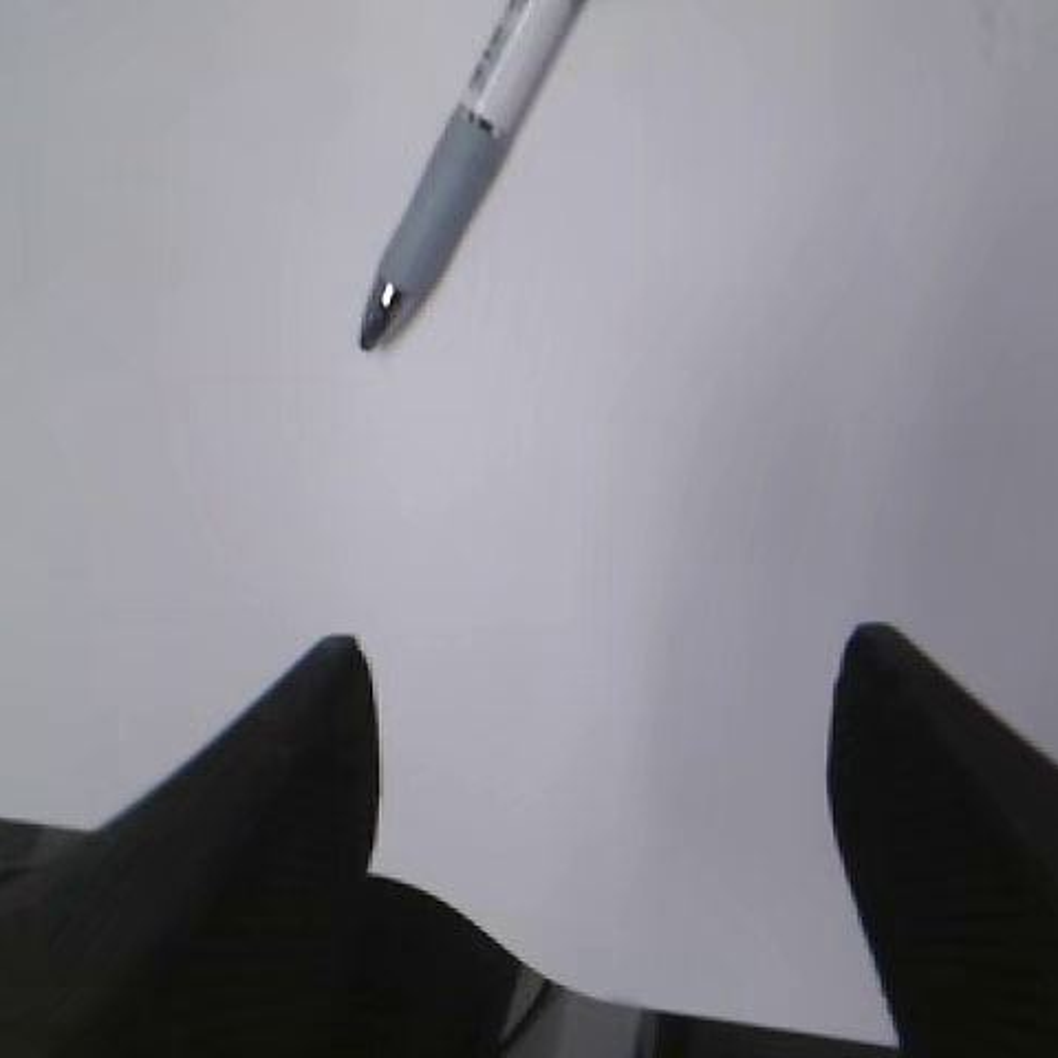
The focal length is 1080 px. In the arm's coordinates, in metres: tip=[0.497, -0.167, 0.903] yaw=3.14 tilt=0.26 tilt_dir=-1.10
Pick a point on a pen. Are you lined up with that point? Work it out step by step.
Pen: pixel (468, 155)
Spot straight below the gripper: (662, 496)
Error right in the picture ≈ -0.040 m
Error up in the picture ≈ 0.073 m
Picture right, in the arm's axes = (cos(yaw), sin(yaw)) = (cos(3.14), sin(3.14)) = (-1.000, 0.002)
Picture up, in the arm's axes = (-sin(yaw), cos(yaw)) = (-0.002, -1.000)
Move = error right * picture right + error up * picture up = -0.040 * (-1.000, 0.002) + 0.073 * (-0.002, -1.000) = (0.040, -0.073) m
Goal = tip + move = (0.497, -0.167) + (0.040, -0.073) = (0.537, -0.240) m
Length of the move = sqrt(0.040^2 + (-0.073)^2) = 0.083 m
Lined up (within 0.02 m)? 0.083 >= 0.02, so no
